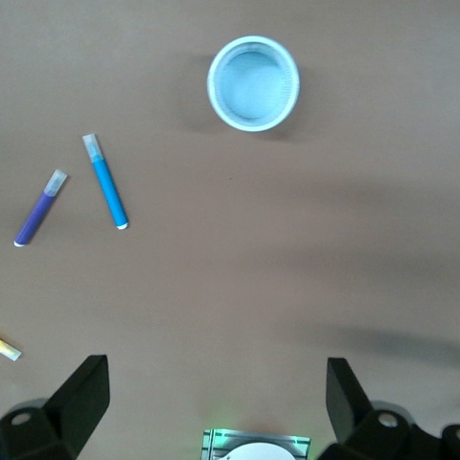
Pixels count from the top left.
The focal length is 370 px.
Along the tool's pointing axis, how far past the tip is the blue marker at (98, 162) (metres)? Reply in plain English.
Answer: Something like 0.340m.
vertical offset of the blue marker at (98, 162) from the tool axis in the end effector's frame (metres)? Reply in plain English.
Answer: You'd move 0.112m up.
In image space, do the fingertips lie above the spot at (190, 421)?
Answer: Yes.
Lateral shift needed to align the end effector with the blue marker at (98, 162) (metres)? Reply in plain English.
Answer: Around 0.181m left.
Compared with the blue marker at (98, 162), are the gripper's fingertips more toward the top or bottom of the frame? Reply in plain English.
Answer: The gripper's fingertips are nearer the bottom of the frame than the blue marker at (98, 162).
